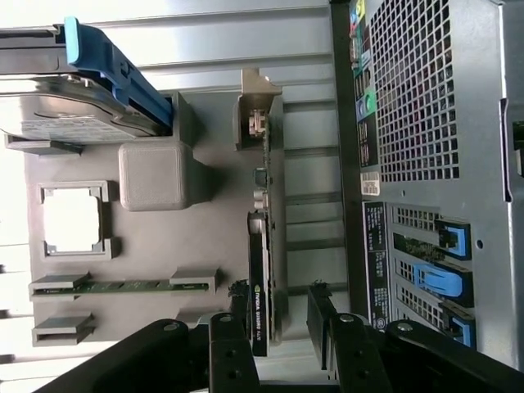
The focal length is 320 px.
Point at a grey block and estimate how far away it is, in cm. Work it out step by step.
Position in the image: (162, 178)
Edges: (161, 140), (165, 210)
Size in the image = sqrt((165 - 161)^2 + (210 - 140)^2) = 70 px
True size ≈ 2.9 cm
Distance from the camera = focal length * true size / size in the image = 320 * 2.9 / 70 = 13.3 cm
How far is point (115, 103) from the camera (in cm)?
15.3
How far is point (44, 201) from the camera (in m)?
0.254
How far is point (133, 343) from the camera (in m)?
0.090
